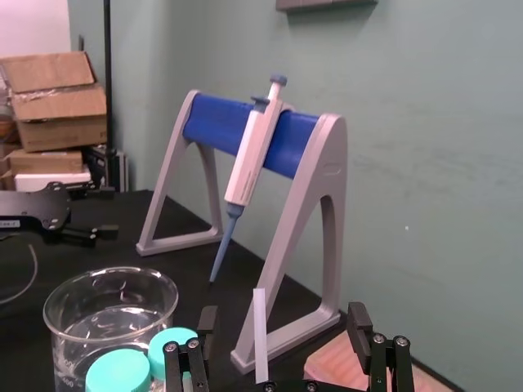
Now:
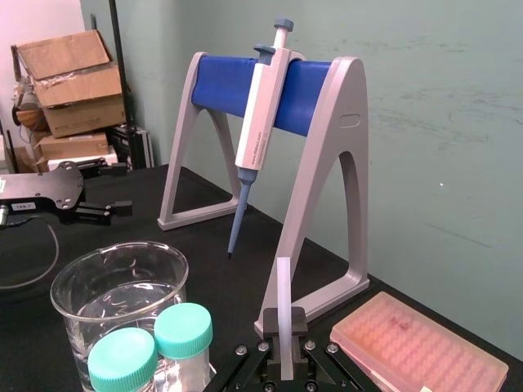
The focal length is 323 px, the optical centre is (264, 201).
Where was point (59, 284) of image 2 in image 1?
[51, 302]
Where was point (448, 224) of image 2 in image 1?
[412, 266]
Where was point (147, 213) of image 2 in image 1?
[127, 238]
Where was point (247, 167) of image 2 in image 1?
[235, 202]
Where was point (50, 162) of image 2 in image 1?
[18, 176]
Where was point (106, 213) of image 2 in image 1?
[92, 236]
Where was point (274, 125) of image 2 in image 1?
[263, 166]
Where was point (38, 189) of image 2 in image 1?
[25, 207]
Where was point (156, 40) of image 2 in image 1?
[144, 68]
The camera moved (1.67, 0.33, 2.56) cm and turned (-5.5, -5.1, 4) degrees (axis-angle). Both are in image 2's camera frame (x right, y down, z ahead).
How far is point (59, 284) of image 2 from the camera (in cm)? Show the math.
In image 1: (51, 302)
Lens distortion: small
With the camera's turn undone = (51, 302) rotated by (5.5, 5.1, -4) degrees = (101, 277)
Shift in x = 101 − 59 = 42 px
Pixels from centre = 101 − 264 = -163 px
Depth = (focal length × move right − pixels from centre × move ahead) / shift = (323 × 1.67 − (-163) × 2.56) / 42 = (539.41 − (-417.28)) / 42 = 956.69 / 42 = 22.8 cm
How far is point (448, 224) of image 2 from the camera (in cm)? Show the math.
In image 1: (412, 266)
Lens distortion: small
With the camera's turn undone = (412, 266) rotated by (5.5, 5.1, -4) degrees = (449, 225)
Shift in x = 449 − 448 = 1 px, too small to triangulate
Estimated depth ≈ 61.1 cm
